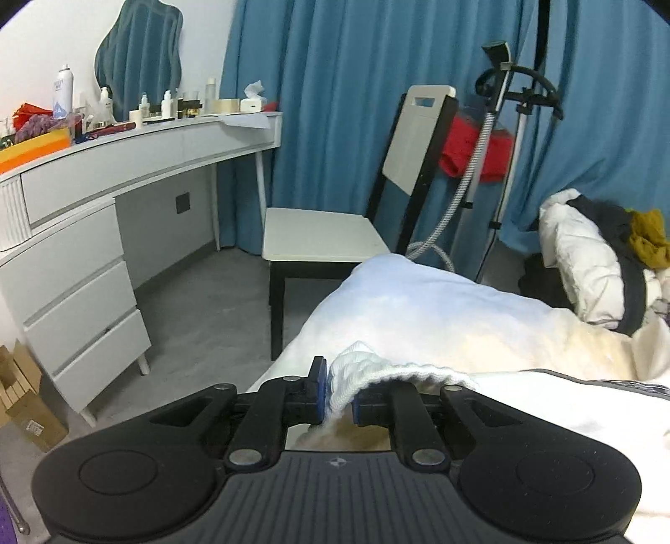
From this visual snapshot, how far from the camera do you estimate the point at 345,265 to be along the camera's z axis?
949 millimetres

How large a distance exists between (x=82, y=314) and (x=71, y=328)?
0.048 metres

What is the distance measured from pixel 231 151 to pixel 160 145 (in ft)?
1.098

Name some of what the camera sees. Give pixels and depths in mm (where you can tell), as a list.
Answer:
- white chair (327,239): 1037 mm
- waistband (356,373)
- garment steamer (500,89): 785 mm
- grey dressing table (105,176): 565 mm
- white-covered bed (440,310)

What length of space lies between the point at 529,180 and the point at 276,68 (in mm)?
1201

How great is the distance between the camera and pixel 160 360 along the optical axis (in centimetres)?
104.4

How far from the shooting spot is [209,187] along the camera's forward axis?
1471 mm

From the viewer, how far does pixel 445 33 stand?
33.88 inches

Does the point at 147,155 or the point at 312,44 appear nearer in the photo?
the point at 147,155

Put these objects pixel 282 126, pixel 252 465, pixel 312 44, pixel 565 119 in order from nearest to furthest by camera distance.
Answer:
1. pixel 252 465
2. pixel 565 119
3. pixel 312 44
4. pixel 282 126

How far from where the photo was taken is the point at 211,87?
41.64 inches

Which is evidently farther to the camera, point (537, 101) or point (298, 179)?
point (298, 179)

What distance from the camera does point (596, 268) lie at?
2.346 feet

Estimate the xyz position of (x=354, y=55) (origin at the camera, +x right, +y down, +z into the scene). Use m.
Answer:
(0.066, -0.980, 1.026)

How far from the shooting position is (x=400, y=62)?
3.250ft

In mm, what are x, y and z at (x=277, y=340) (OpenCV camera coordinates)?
(-209, 160, 1046)

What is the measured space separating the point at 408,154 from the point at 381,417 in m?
0.996

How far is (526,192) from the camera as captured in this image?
1.087 m
